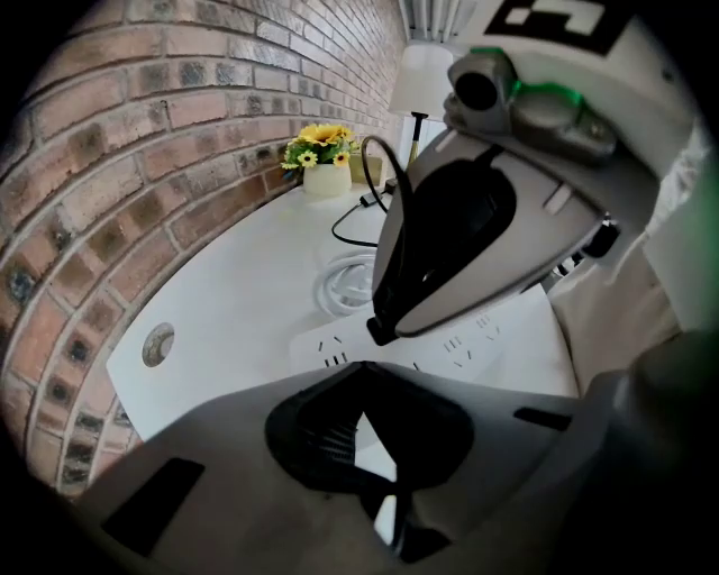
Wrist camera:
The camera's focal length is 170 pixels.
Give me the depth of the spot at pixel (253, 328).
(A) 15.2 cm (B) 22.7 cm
(A)
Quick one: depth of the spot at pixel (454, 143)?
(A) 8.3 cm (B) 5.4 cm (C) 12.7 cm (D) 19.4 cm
(A)
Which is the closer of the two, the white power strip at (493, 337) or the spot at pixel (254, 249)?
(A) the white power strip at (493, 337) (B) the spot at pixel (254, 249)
(A)
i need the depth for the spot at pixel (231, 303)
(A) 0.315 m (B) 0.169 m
(B)
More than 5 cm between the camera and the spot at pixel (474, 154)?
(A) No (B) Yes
(B)
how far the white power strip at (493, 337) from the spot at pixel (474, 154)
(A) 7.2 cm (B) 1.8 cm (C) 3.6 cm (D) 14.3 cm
(D)
